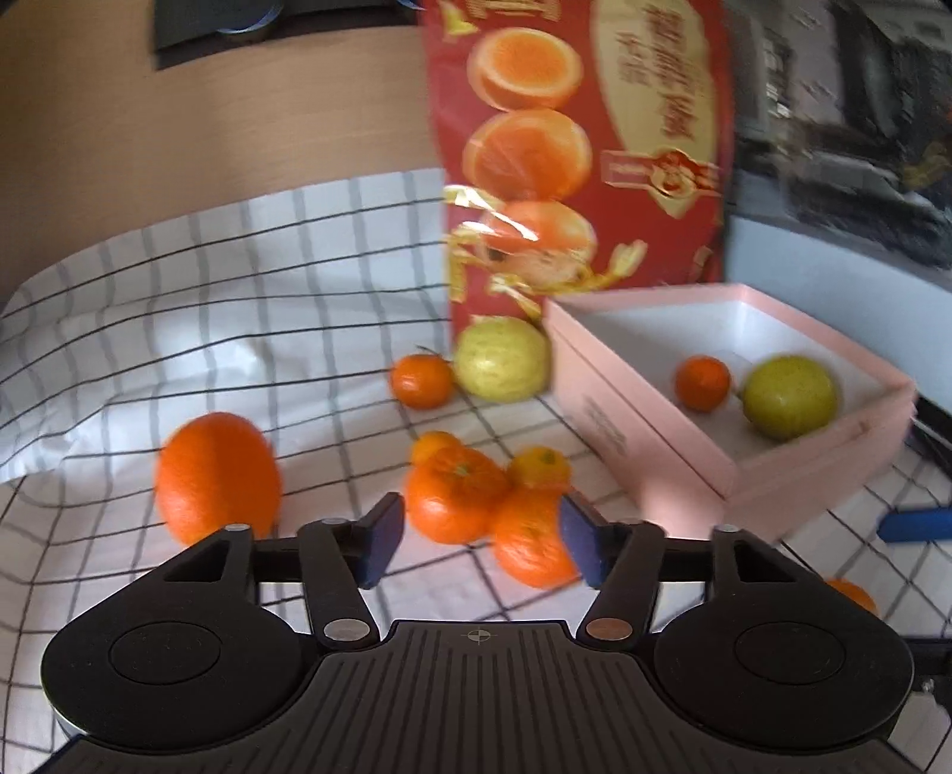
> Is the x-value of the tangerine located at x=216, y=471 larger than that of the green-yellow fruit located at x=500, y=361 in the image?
no
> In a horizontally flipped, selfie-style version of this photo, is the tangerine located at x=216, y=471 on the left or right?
right
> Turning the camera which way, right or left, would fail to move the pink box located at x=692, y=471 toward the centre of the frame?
left
